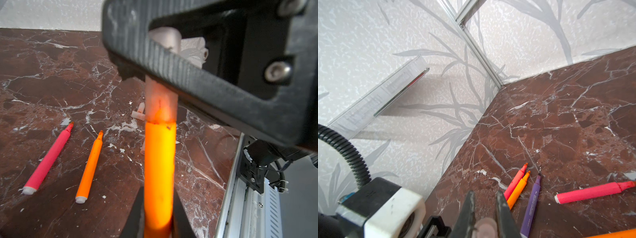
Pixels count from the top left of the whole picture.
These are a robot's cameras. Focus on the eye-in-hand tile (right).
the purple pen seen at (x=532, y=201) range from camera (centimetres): 26.9
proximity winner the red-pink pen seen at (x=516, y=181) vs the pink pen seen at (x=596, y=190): pink pen
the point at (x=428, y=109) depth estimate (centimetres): 62.4
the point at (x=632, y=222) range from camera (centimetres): 17.7
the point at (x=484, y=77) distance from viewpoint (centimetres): 79.0
